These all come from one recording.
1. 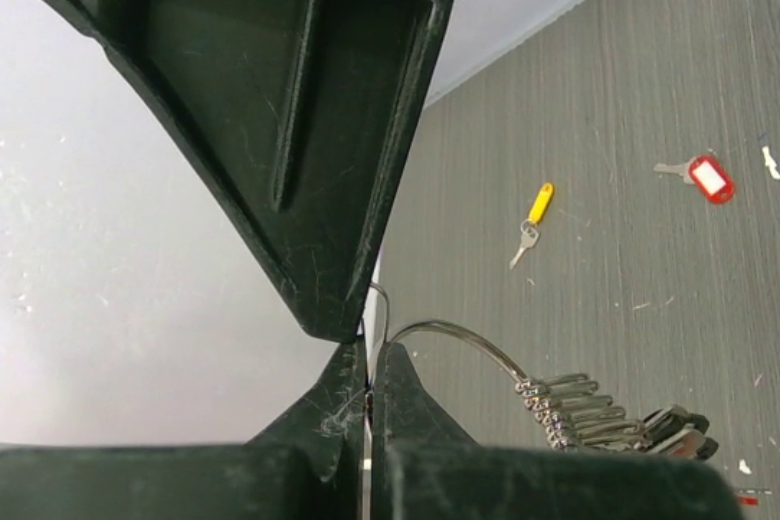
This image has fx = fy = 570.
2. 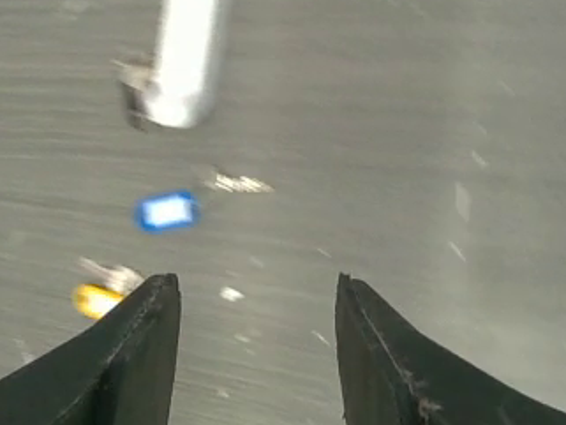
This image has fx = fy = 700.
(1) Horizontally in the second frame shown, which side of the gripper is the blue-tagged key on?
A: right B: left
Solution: B
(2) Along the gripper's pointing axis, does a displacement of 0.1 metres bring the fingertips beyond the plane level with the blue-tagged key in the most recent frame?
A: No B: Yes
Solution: A
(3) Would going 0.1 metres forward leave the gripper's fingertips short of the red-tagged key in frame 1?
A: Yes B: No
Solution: A
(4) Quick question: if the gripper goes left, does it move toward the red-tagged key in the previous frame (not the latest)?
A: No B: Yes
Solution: A
